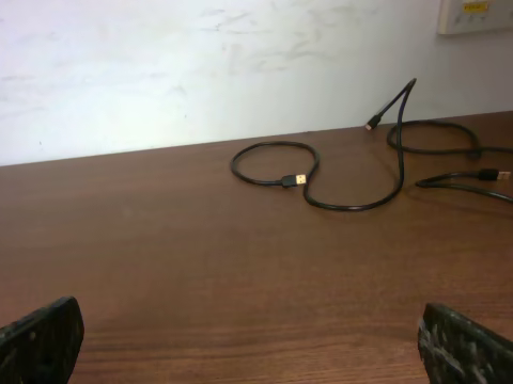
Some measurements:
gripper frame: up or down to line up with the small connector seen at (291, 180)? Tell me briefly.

Go down.

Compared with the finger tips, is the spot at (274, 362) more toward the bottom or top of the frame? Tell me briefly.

The spot at (274, 362) is closer to the bottom edge than the finger tips.

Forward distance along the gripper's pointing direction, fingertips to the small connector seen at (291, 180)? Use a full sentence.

Moving straight along its axis, the tool tip reaches the level of the small connector seen at (291, 180) after 36.5 centimetres.

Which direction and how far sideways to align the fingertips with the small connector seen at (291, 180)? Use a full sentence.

The side offset from the fingertips to the small connector seen at (291, 180) works out to 4.9 centimetres to the right.

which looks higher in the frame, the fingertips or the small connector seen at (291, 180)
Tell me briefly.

The small connector seen at (291, 180) is higher in the frame.

